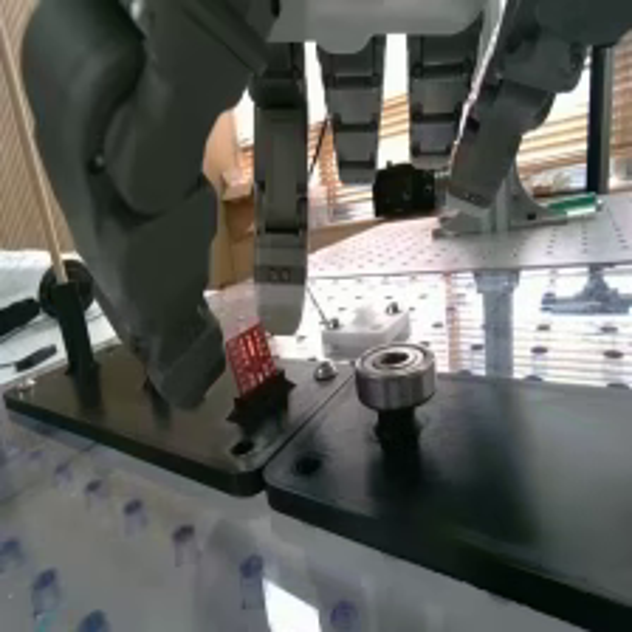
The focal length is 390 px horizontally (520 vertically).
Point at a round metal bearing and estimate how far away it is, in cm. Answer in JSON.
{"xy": [396, 379], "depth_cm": 10.5}
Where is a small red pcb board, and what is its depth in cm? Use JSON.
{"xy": [252, 359], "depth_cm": 14.7}
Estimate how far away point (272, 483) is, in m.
0.10
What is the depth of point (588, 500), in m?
0.08
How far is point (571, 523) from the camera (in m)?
0.08
